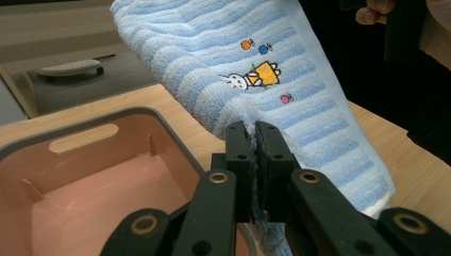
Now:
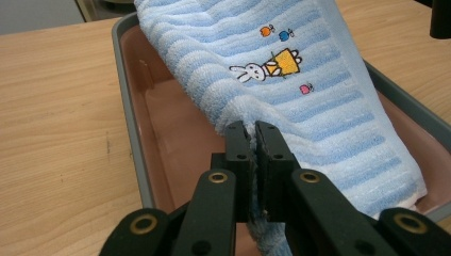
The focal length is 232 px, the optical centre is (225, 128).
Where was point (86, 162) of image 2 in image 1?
out of view
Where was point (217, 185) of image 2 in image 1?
on the gripper
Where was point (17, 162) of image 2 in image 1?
out of view
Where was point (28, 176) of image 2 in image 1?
out of view
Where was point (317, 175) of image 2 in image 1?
on the gripper
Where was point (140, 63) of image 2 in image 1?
[24, 181]
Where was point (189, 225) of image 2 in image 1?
on the gripper
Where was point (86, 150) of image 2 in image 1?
out of view
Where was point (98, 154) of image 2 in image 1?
out of view
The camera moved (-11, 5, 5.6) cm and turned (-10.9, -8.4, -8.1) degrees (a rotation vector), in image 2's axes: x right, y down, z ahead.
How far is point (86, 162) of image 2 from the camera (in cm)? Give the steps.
Same point in image 1: out of view, so can't triangulate
Estimated depth ≈ 22.8 cm
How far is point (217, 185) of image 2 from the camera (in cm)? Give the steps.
Same point in image 1: it moves with the camera, so can't triangulate
Estimated depth ≈ 6.7 cm
